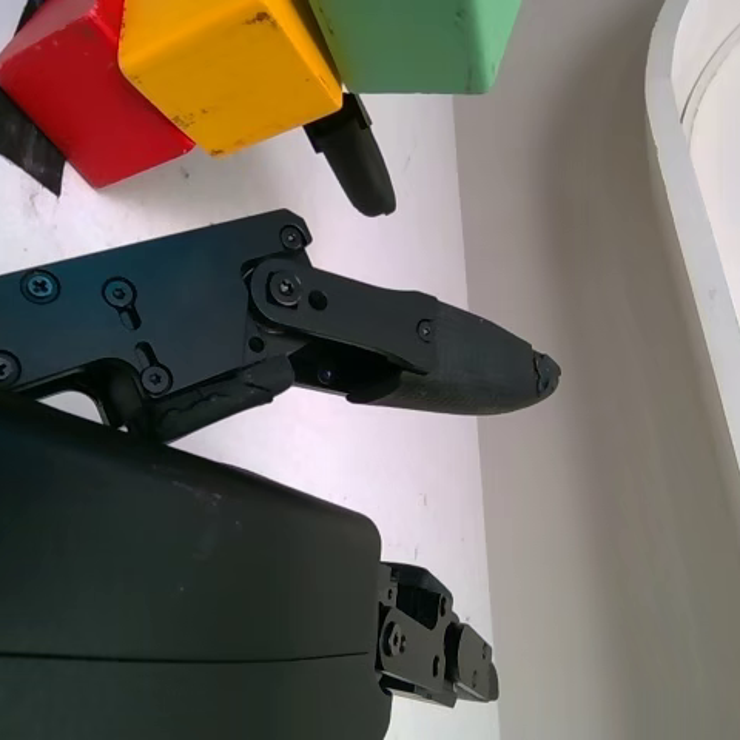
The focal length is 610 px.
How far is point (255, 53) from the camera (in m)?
0.17
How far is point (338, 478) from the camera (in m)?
0.36
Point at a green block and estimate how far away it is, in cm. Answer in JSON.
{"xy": [389, 45], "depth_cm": 17.6}
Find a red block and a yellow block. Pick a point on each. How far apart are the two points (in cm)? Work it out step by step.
Red block: pixel (57, 68), depth ≈ 18.2 cm
Yellow block: pixel (239, 70), depth ≈ 17.2 cm
Gap across the image ≈ 5.7 cm
Depth gap = 18.2 - 17.2 = 1.0 cm
Straight-line distance = √(gap across the image² + depth gap²) = √(5.7² + 1.0²) = 5.8 cm
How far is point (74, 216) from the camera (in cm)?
21.3
